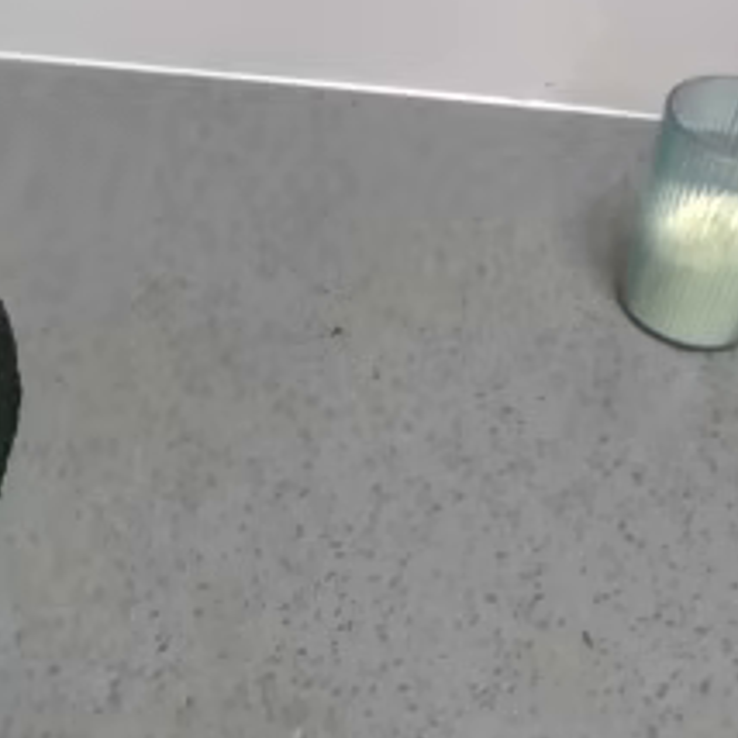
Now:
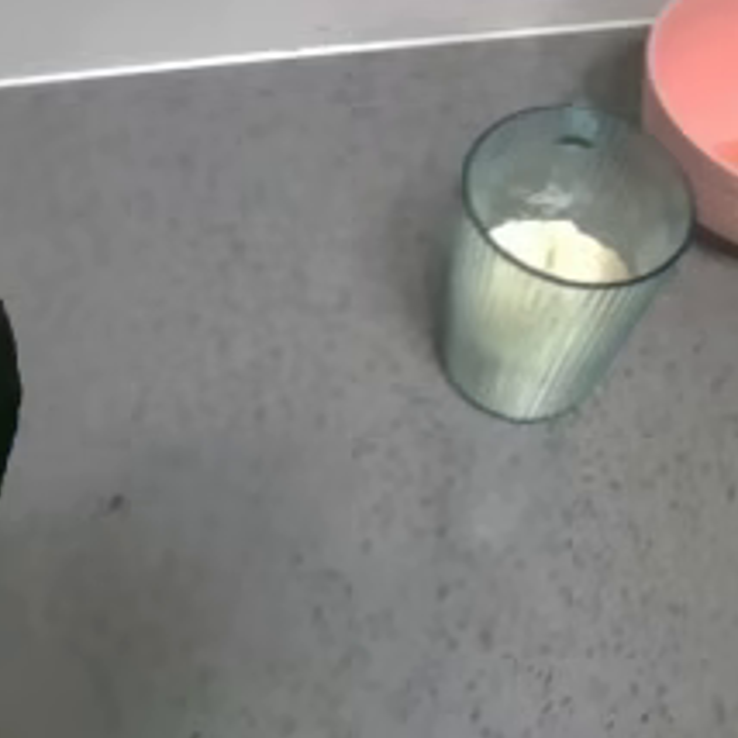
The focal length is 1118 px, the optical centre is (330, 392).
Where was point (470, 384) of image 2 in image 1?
[646, 306]
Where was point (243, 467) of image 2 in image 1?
[443, 331]
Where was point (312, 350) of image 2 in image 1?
[511, 274]
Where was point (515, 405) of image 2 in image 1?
[689, 325]
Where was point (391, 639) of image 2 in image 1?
[553, 461]
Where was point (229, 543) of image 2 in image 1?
[424, 374]
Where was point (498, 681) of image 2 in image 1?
[643, 507]
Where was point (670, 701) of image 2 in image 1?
out of view
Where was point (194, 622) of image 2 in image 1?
[387, 417]
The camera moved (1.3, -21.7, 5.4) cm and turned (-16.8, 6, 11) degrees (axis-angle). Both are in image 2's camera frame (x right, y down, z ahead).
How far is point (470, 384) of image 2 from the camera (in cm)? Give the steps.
In image 1: (646, 306)
Lens distortion: small
Without the rotation = (646, 306) rotated by (16.8, -6, -11) degrees = (486, -86)
Shift in y = -86 - 384 = -470 px
Pixels from centre = -86 - 392 = -478 px
Depth = (focal length * move down - pixels from centre * move ahead) / shift = (1118 * (-21.7) - (-478) * 5.4) / (-470) = (-24260.6 - (-2581.2)) / (-470) = -21679.4 / (-470) = 46.1 cm
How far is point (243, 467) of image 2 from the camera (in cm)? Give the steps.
In image 1: (443, 331)
Lens distortion: small
Without the rotation = (443, 331) rotated by (16.8, -6, -11) degrees = (281, -21)
Shift in y = -21 - 467 = -488 px
Pixels from centre = -21 - 392 = -413 px
Depth = (focal length * move down - pixels from centre * move ahead) / shift = (1118 * (-21.7) - (-413) * 5.4) / (-488) = (-24260.6 - (-2230.2)) / (-488) = -22030.4 / (-488) = 45.1 cm
